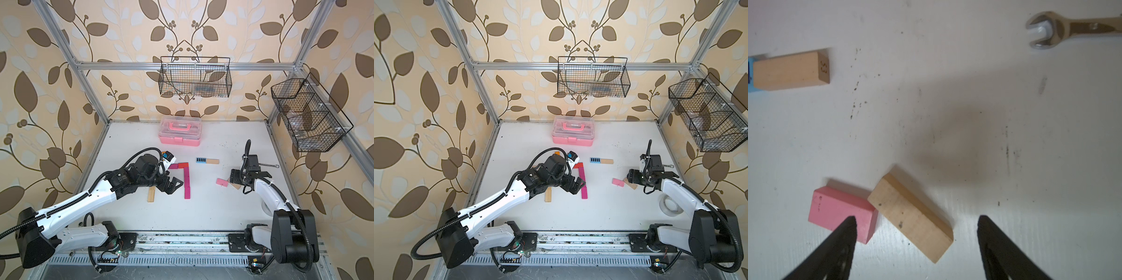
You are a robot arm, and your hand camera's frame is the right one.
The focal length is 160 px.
The object referred to as the plain wood block located at <910, 218> is roughly 7.5 centimeters long.
Looking through the camera, the plain wood block located at <910, 218> is about 13.3 centimeters away.
The estimated distance from the plain wood block located at <910, 218> to the wrench located at <1075, 28> is 19.5 centimeters.
